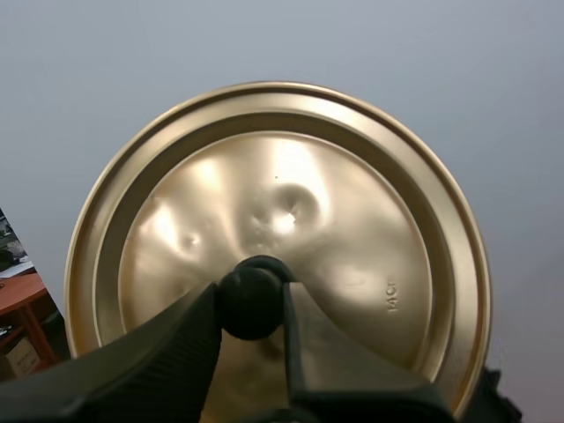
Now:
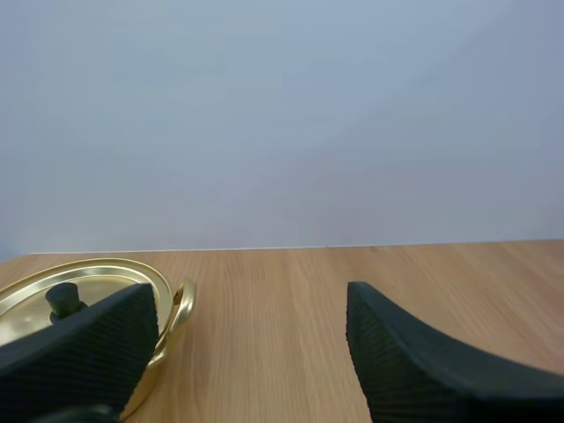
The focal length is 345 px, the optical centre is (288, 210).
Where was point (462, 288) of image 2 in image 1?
out of view
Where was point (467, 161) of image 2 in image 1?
out of view
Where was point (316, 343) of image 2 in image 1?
out of view
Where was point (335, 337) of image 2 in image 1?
out of view
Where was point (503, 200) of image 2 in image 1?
out of view
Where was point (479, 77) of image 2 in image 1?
out of view
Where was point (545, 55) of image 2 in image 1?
out of view
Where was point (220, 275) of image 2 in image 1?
out of view
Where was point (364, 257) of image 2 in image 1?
out of view
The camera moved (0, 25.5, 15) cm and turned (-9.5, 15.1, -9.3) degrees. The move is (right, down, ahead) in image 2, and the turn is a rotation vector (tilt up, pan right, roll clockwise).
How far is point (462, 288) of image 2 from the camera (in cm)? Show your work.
In image 1: out of view, so can't triangulate
Depth by eye: about 43.1 cm
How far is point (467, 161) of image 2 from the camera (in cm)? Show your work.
In image 1: out of view, so can't triangulate
Depth by eye: about 48.8 cm
